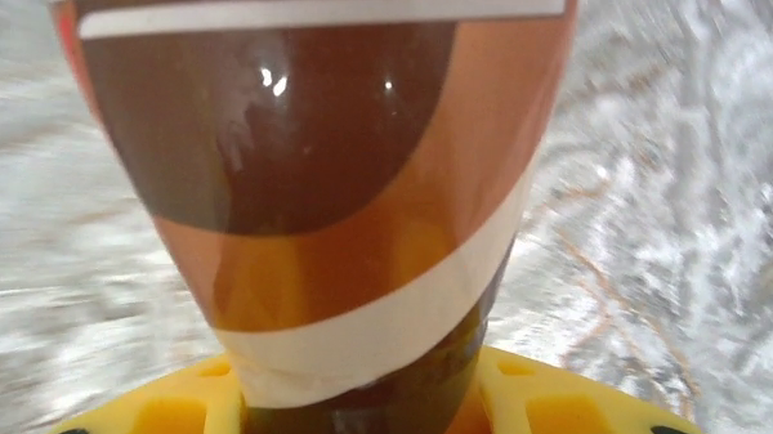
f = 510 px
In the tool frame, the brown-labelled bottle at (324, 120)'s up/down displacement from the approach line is 57 mm up.
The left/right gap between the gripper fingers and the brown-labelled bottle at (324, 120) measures 5 mm to the left.
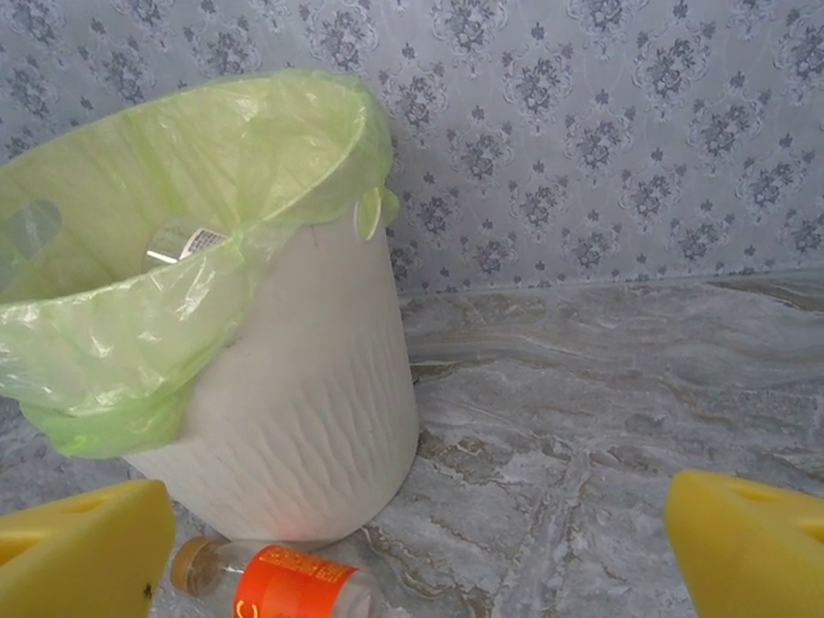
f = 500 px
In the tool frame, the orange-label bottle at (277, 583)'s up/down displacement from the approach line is 239 mm down.
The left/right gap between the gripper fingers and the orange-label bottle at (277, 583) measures 92 mm to the left.
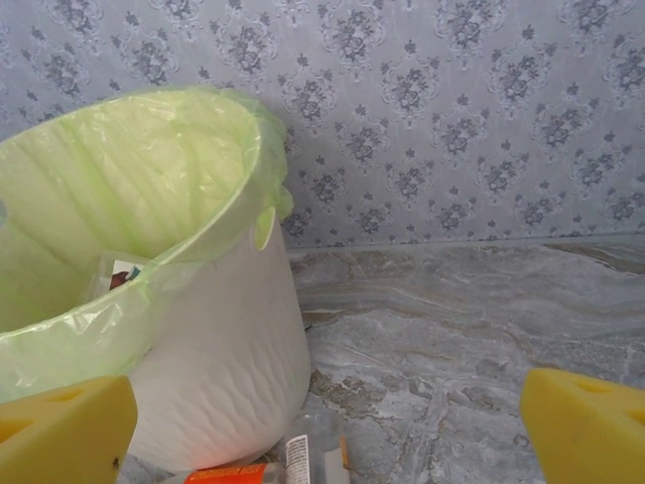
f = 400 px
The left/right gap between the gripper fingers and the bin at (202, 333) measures 73 mm to the left.
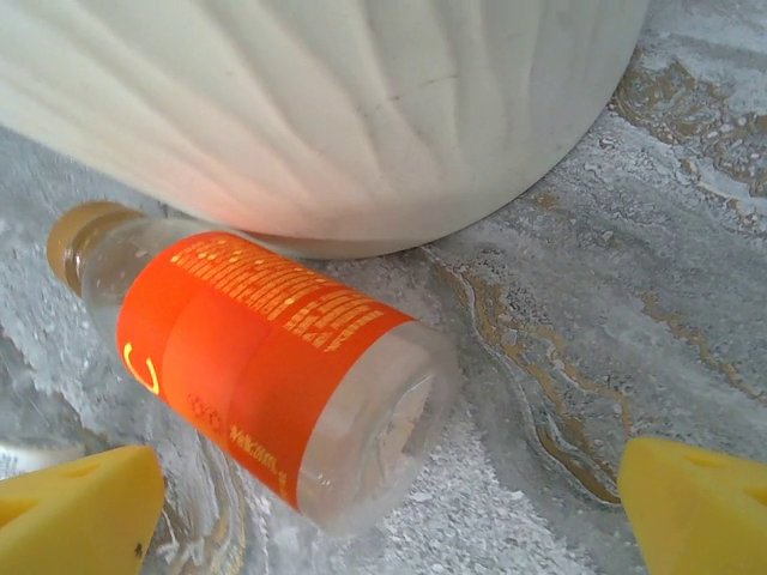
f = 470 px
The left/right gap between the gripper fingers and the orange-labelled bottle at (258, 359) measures 31 mm to the left.
